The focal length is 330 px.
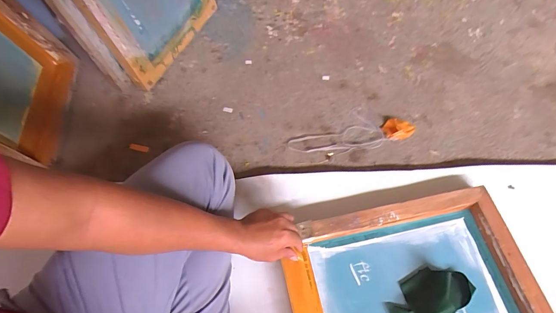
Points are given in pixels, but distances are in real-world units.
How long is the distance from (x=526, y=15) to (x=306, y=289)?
107.4 centimetres

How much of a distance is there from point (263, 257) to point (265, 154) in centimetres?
28.3

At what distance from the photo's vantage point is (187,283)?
1.800 ft

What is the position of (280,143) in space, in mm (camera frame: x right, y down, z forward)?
(7, -32, 808)

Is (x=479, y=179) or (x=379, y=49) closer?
(x=479, y=179)

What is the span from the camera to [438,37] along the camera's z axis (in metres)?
0.959

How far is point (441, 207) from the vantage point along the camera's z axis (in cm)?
67.2

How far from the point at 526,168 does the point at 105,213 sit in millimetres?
874

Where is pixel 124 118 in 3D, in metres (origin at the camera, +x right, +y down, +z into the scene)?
(-0.384, -0.093, 0.837)

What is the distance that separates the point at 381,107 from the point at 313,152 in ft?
0.751

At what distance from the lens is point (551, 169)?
754 mm

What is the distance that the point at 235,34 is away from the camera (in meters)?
0.962

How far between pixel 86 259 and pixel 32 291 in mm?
85

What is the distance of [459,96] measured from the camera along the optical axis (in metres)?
0.866

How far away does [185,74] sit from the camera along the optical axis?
899mm

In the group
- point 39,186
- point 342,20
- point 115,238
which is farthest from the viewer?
point 342,20

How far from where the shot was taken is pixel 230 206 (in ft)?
1.982

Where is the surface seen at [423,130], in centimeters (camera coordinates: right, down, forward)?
(37.2, -6.5, 82.3)

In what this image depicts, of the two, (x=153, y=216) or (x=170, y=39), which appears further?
(x=170, y=39)

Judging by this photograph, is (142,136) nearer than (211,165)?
No

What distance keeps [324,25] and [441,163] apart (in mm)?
536

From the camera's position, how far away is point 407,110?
33.47 inches

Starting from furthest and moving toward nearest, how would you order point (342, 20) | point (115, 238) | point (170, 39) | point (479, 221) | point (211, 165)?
point (342, 20)
point (170, 39)
point (479, 221)
point (211, 165)
point (115, 238)
